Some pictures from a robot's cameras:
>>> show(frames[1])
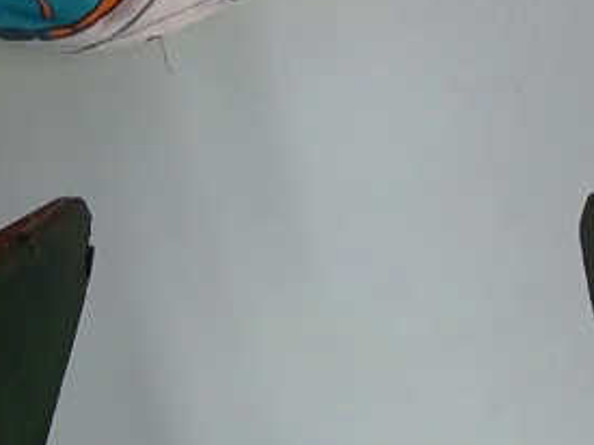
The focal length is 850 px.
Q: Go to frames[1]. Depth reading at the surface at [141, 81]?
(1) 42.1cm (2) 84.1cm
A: (1) 42.1cm
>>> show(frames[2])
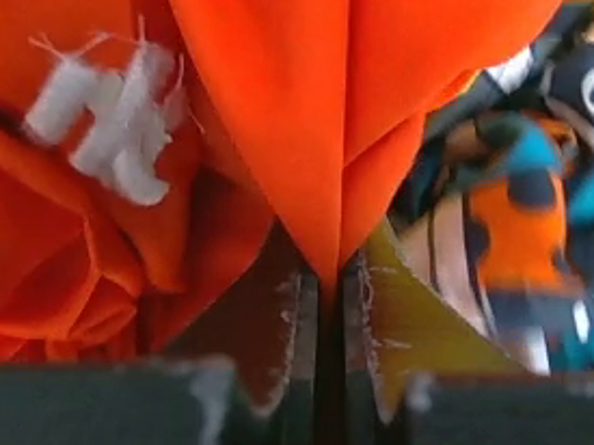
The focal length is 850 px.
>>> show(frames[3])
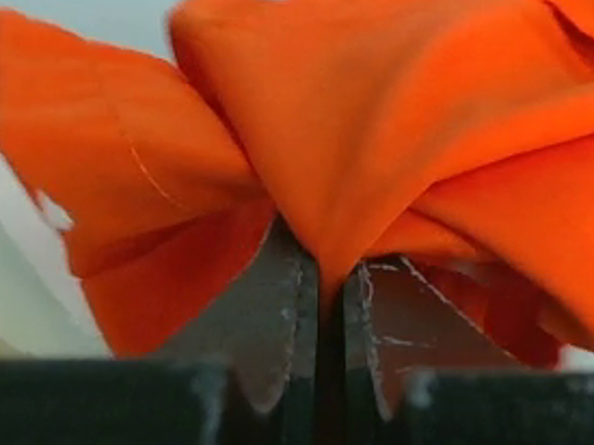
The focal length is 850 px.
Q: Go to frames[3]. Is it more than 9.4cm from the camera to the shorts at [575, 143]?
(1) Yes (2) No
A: (1) Yes
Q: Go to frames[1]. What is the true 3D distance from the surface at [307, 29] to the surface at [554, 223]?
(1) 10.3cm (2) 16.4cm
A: (2) 16.4cm
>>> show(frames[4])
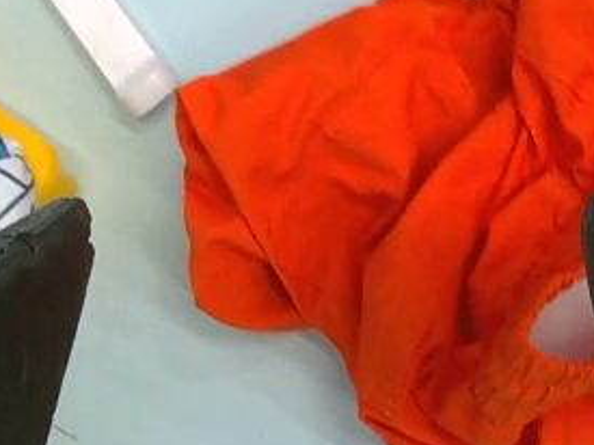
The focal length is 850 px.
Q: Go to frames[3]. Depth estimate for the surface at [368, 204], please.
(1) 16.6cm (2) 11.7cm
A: (2) 11.7cm
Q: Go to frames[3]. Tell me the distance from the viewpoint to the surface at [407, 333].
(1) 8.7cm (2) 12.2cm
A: (1) 8.7cm
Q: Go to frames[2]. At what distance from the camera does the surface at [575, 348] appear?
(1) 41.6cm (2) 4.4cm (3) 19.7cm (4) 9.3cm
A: (3) 19.7cm
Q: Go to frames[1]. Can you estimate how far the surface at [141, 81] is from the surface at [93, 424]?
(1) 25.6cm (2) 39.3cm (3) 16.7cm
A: (3) 16.7cm
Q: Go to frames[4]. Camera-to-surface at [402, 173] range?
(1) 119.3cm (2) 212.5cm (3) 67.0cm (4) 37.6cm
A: (4) 37.6cm
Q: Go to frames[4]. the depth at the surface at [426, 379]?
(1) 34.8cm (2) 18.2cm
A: (1) 34.8cm
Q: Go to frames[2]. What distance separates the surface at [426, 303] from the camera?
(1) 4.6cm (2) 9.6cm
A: (2) 9.6cm
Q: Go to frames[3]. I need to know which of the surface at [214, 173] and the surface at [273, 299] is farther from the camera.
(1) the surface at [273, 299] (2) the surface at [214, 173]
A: (2) the surface at [214, 173]
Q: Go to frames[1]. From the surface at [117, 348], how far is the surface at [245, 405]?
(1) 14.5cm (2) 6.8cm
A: (2) 6.8cm
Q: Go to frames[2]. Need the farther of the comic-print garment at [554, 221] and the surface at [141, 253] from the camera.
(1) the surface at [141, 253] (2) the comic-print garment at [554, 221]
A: (2) the comic-print garment at [554, 221]
